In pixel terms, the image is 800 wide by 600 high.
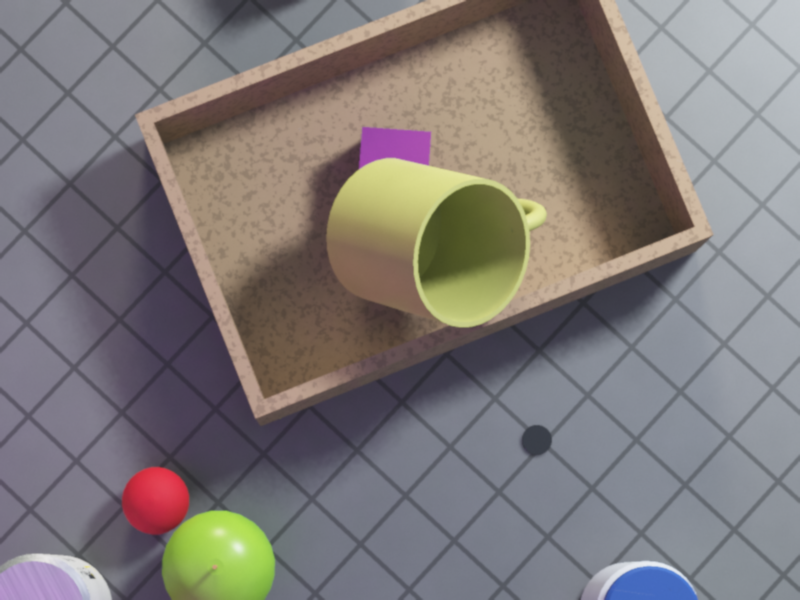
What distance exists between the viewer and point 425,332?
4.931 ft

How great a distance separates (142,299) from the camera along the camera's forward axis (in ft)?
4.938

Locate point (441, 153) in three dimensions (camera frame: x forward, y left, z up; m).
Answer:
(1.516, -0.027, 0.094)

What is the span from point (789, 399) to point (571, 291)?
0.174m

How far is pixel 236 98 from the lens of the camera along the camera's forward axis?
1.469 meters

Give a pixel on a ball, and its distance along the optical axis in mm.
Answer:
(155, 500), 1449 mm

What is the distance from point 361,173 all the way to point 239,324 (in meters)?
0.142

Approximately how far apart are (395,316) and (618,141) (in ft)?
0.600

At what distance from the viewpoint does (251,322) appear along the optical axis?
1502 mm

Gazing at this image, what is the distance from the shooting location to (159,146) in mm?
1441

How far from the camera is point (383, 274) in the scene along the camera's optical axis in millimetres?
1389

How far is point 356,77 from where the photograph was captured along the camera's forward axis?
59.89 inches

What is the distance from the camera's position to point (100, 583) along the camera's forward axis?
144.6cm

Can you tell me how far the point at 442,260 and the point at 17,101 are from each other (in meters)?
0.295

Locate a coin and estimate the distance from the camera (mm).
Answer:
(536, 439), 1497 mm

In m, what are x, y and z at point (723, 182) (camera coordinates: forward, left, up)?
(1.520, -0.208, 0.076)
